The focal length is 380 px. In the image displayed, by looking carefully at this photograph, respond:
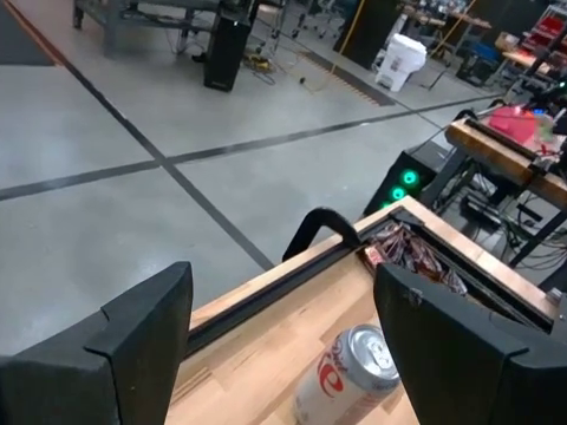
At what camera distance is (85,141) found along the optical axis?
2072 millimetres

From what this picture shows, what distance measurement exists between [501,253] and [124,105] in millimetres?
2741

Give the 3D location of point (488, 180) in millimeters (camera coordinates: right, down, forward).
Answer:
(1469, -234, 2869)

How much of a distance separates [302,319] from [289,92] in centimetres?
364.6

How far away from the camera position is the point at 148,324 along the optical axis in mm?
69

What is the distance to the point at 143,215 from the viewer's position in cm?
179.9

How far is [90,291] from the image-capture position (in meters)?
1.380

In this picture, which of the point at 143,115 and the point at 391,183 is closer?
the point at 391,183

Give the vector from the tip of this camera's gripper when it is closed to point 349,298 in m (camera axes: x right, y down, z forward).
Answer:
(0.094, 0.106, 0.460)

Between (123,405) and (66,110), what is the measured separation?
2621 millimetres

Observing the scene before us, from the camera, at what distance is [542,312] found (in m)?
0.699

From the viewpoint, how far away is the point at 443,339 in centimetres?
7.9

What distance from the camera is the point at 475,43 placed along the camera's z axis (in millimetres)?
5674

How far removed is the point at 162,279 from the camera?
8.8 centimetres

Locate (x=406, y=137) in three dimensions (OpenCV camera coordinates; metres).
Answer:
(1.286, -0.787, 4.130)

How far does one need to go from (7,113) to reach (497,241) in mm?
3173

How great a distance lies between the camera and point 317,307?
53.0 cm

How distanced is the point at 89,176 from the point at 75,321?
86.0cm

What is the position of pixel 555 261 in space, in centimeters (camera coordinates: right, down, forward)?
(176.1, 31.9, 260.7)

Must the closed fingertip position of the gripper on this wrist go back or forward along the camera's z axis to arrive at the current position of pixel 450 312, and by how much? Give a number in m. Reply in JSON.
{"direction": "back", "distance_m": 0.032}

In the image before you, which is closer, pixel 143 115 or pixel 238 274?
pixel 238 274

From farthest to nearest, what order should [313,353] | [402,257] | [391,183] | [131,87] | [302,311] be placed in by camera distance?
[131,87] → [391,183] → [402,257] → [302,311] → [313,353]

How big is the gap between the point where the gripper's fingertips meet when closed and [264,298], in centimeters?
39.4

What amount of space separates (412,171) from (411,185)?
0.081 metres

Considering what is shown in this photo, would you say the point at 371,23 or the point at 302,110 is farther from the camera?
the point at 371,23

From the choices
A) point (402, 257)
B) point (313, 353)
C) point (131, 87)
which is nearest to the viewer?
point (313, 353)

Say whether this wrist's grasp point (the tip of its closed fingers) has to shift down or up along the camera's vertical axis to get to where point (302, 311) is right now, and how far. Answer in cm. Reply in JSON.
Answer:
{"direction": "down", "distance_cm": 11.2}
